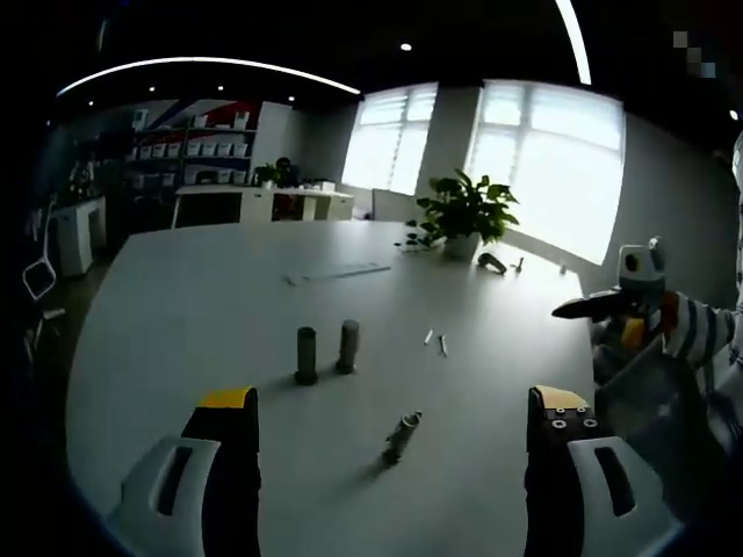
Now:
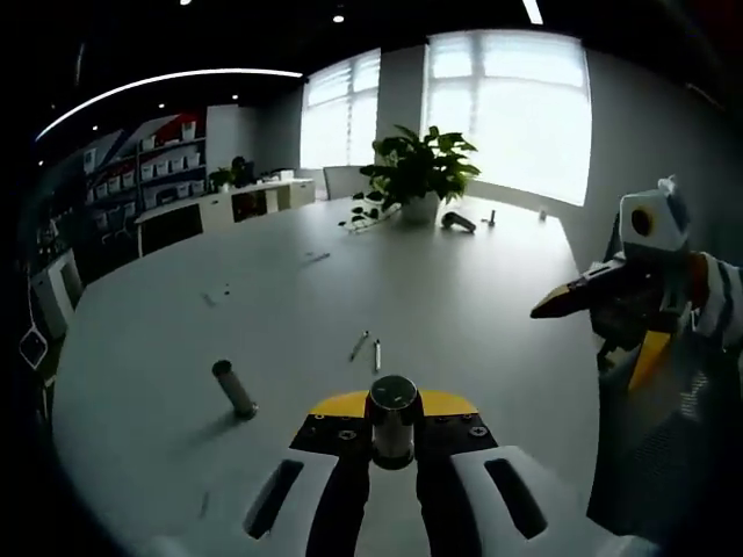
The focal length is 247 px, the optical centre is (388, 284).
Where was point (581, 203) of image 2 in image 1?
[600, 263]
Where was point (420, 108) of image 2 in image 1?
[467, 149]
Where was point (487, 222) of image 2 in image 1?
[515, 267]
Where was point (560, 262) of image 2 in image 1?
hidden
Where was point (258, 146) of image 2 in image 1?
[304, 152]
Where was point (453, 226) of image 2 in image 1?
[487, 266]
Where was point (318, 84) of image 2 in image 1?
[373, 104]
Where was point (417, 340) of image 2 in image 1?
[466, 341]
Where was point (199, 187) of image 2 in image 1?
[240, 177]
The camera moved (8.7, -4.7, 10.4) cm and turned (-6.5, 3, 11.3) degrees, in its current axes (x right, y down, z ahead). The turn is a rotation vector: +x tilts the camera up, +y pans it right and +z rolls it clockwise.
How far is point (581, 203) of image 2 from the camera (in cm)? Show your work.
Match in image 1: (600, 263)
Lens distortion: too large to triangulate
Estimated depth ~ 164.3 cm
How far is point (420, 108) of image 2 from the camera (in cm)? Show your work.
Match in image 1: (467, 149)
Lens distortion: too large to triangulate
Estimated depth ~ 218.2 cm
